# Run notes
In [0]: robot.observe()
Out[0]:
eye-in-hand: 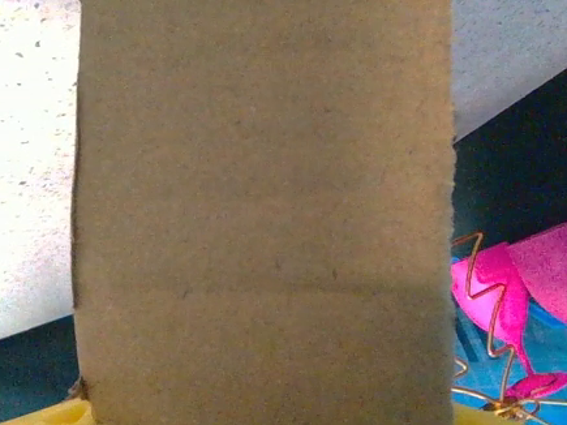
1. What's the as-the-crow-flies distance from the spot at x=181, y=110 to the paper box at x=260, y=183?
~1.4 centimetres
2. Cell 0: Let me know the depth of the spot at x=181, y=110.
~6.7 centimetres
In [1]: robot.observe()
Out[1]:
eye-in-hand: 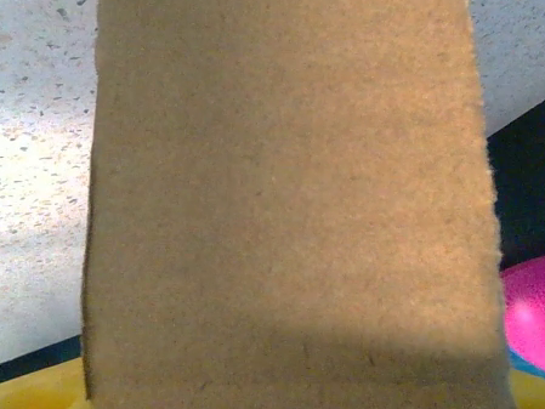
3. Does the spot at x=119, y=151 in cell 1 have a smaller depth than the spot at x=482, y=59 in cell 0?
yes
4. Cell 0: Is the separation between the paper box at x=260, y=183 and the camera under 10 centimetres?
yes
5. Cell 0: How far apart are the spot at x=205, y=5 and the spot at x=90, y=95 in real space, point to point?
~2.0 centimetres
